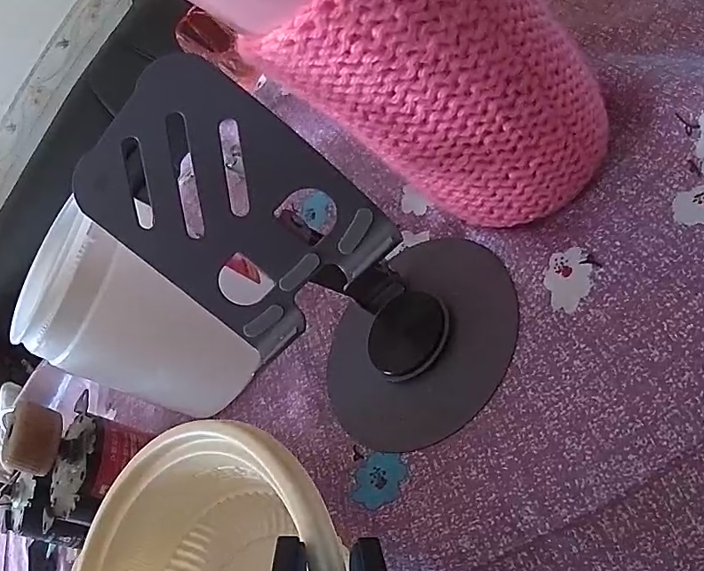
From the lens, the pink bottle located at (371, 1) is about 11.6 cm away.
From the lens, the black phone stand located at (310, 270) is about 15.9 cm away.
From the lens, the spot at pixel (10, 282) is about 140.4 cm away.
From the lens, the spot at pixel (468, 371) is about 17.6 cm away.
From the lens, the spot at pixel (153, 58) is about 113.8 cm away.
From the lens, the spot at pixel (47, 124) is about 137.2 cm away.
